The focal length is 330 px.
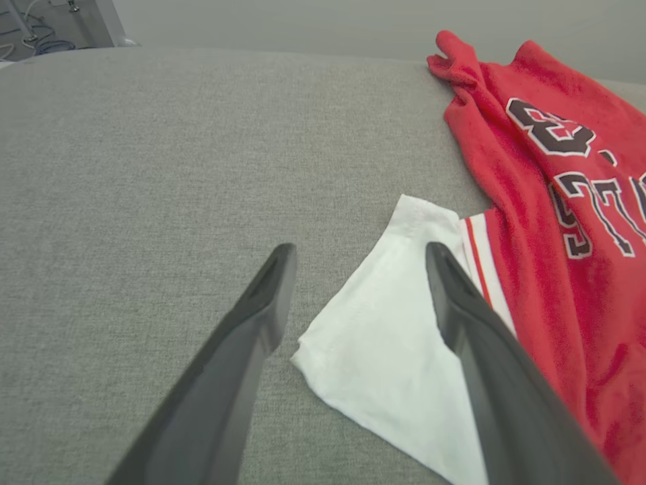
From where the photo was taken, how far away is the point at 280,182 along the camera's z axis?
0.23m

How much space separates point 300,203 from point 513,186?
5.72 inches

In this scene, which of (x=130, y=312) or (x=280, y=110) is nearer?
(x=130, y=312)

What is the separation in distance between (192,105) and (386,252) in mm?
208

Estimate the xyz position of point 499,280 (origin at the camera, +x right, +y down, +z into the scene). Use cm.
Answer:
(10.4, 2.2, 18.7)

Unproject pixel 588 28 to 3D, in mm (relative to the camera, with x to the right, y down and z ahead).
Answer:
(449, -363, 495)

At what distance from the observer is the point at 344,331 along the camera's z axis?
0.564 feet

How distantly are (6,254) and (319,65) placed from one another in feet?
0.98

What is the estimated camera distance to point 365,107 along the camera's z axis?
0.933 feet

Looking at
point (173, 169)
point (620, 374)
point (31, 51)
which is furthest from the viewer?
point (31, 51)

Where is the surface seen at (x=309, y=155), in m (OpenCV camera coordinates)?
(-0.010, -0.065, 0.245)

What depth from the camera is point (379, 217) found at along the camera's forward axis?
21.4 cm

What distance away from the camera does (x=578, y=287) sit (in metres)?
0.18

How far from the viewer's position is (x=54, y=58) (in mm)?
344

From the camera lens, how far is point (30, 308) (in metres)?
0.18

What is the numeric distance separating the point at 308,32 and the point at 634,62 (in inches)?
23.56

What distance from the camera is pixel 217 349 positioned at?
6.8 cm

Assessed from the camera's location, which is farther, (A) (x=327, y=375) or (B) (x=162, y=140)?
(B) (x=162, y=140)

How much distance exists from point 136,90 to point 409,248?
27.4 centimetres

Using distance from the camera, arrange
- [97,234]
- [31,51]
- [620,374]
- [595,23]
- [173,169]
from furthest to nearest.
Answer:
1. [31,51]
2. [595,23]
3. [173,169]
4. [97,234]
5. [620,374]

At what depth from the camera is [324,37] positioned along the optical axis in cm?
55.6

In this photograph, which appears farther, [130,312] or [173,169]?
[173,169]

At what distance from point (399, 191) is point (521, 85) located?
232mm
